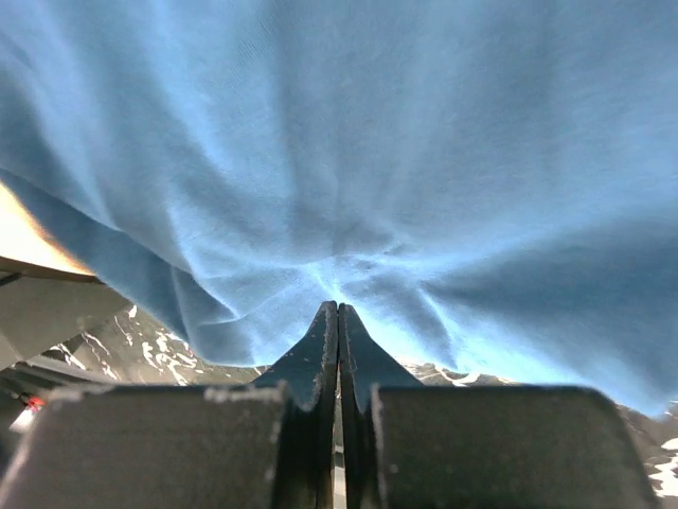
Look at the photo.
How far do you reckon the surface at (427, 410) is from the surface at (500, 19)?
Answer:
100 millimetres.
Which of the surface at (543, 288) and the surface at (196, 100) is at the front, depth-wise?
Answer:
The surface at (196, 100).
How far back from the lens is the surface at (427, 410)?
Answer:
33 millimetres.
